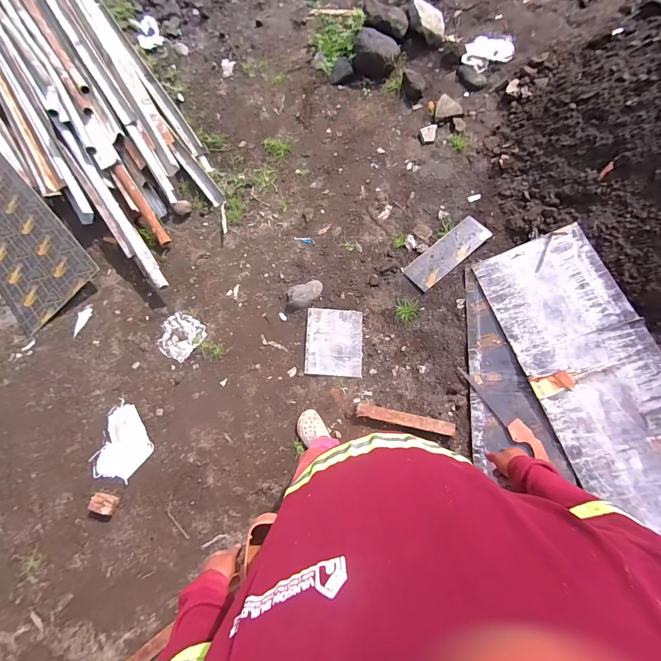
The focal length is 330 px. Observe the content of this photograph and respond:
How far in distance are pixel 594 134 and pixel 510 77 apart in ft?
2.243

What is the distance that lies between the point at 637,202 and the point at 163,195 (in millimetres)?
2173

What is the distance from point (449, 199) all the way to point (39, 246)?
203.4 cm

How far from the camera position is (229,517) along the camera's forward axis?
47.74 inches

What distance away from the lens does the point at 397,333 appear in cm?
150.5

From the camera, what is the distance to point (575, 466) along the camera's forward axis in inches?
47.55

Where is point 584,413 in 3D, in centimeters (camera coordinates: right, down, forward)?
(95.6, 31.2, 122.8)

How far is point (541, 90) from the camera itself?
5.616 feet

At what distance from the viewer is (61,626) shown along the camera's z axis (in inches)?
43.28

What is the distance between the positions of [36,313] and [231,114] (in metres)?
1.448

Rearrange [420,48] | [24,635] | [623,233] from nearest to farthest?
[24,635] < [623,233] < [420,48]

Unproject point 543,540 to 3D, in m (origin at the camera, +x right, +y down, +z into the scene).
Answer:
(0.141, 0.139, 0.216)

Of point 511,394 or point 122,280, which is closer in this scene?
point 511,394

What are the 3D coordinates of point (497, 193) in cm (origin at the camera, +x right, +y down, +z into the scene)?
(83.9, -69.0, 164.1)

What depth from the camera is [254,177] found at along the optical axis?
1.787 m

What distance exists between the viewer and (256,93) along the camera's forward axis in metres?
1.896

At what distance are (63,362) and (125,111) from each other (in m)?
1.314

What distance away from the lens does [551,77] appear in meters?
1.745

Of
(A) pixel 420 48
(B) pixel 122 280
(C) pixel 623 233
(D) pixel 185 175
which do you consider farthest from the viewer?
(A) pixel 420 48

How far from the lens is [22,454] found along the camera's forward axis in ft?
4.198

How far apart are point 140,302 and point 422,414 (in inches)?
54.48

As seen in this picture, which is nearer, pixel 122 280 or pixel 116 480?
pixel 116 480
